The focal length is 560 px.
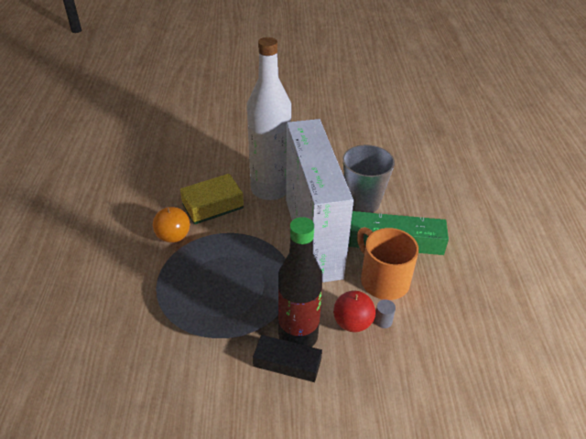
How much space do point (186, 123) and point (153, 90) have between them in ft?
0.54

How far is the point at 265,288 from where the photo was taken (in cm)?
90.4

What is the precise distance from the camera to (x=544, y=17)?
1.66 m

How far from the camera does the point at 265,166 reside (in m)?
1.01

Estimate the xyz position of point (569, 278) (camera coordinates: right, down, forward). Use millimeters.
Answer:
(459, 98, 936)

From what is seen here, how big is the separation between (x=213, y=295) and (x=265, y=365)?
15.7 cm

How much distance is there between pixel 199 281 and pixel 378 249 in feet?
0.98

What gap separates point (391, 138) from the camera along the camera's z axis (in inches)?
47.72

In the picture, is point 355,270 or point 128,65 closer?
point 355,270

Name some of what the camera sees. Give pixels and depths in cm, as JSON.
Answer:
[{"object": "sponge", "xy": [211, 198], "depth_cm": 100.5}, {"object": "cup", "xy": [367, 186], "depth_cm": 97.8}, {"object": "bottle", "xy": [300, 287], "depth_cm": 72.8}]

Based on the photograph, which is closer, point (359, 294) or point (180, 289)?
point (359, 294)

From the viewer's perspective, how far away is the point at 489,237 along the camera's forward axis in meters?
1.00

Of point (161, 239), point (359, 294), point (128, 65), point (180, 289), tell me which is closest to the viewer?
point (359, 294)

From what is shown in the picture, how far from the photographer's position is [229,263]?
943 millimetres

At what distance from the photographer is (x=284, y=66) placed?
1.43 m

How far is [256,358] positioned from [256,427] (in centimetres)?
9.3

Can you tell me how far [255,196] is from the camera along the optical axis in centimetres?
107.2

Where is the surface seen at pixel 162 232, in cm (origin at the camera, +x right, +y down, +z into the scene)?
(-21.9, 2.2, 94.5)
